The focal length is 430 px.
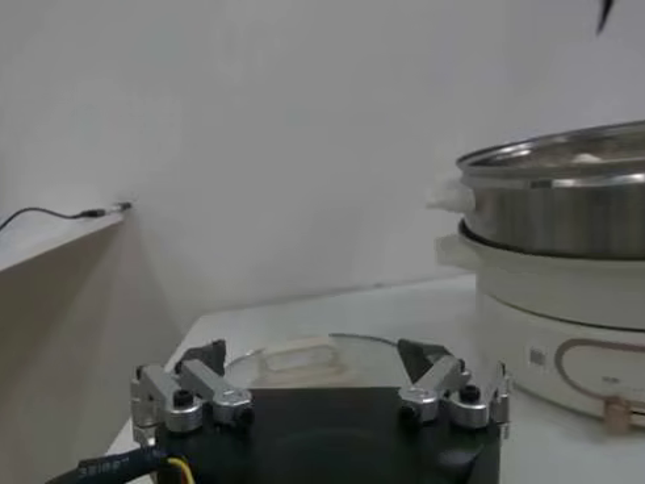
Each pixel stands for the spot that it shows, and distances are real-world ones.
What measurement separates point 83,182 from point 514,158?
680 millimetres

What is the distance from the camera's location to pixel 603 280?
337 mm

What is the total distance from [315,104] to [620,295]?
50.1 cm

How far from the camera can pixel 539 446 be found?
0.360m

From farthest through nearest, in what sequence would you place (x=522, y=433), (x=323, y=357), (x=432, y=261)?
(x=432, y=261)
(x=323, y=357)
(x=522, y=433)

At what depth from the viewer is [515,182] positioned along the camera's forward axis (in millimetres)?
368

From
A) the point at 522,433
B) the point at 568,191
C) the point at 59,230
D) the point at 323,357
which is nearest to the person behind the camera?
the point at 568,191

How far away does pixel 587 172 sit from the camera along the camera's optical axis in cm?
32.4

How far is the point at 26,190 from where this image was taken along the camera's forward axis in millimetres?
736

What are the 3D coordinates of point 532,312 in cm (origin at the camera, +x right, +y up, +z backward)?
(18.3, -6.1, -38.9)

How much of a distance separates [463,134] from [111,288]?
67.0 centimetres

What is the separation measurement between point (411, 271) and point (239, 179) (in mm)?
333

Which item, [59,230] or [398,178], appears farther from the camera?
[398,178]

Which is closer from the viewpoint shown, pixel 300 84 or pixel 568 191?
pixel 568 191

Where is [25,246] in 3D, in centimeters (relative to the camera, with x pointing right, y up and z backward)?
(-37.7, -0.6, -51.7)

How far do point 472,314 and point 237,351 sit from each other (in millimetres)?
330

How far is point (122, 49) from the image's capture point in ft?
2.233

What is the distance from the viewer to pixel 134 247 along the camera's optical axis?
75.5 cm

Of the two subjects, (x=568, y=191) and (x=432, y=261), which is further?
(x=432, y=261)

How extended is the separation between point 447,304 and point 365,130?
0.298 meters

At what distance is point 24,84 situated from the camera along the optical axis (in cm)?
69.6

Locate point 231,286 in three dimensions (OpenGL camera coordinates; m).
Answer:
(-0.165, -0.079, -0.768)

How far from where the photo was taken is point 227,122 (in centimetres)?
70.4
